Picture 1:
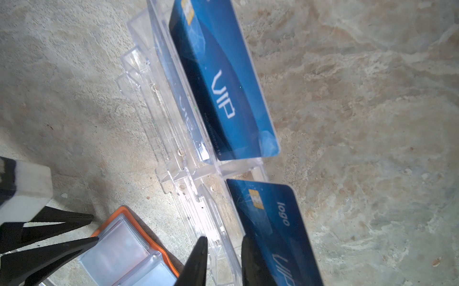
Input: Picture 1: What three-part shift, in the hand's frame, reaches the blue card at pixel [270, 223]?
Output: Travel 2.7 cm right, 1.8 cm up and 0.1 cm back.
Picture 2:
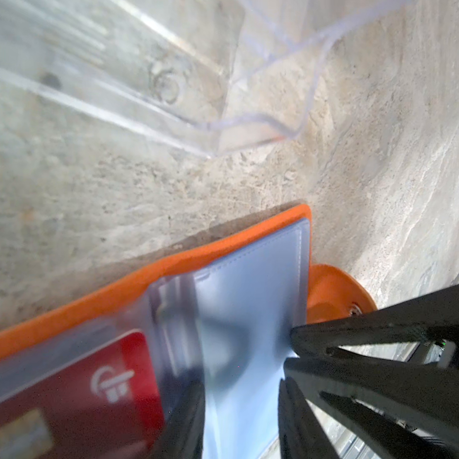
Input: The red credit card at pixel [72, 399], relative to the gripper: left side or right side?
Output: Left, as far as I can tell.
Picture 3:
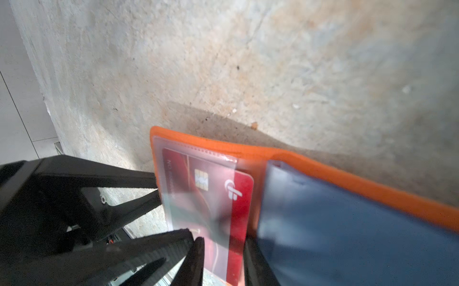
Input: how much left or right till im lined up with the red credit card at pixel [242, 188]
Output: Maybe 1.0 cm right.
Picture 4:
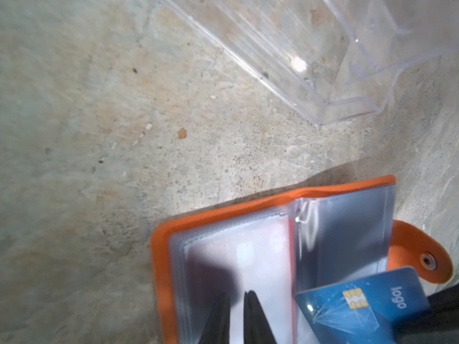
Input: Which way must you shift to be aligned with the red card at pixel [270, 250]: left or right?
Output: I'm going with right.
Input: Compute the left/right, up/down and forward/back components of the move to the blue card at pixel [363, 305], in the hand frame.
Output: 6.7 cm right, 2.0 cm down and 1.2 cm forward, gripper frame.
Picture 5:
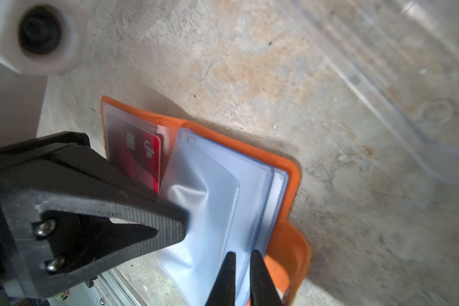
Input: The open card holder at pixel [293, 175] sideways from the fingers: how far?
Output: Close to 2.7 cm right.
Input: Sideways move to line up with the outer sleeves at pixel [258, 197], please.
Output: 1.1 cm right, more or less.
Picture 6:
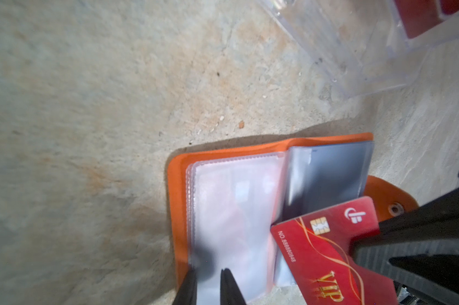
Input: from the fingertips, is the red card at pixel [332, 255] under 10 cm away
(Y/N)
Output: Y
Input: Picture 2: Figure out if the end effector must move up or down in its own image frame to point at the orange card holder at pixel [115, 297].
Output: In the picture, up.
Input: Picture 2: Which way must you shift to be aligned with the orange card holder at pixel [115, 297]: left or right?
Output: Left for the orange card holder at pixel [115, 297].
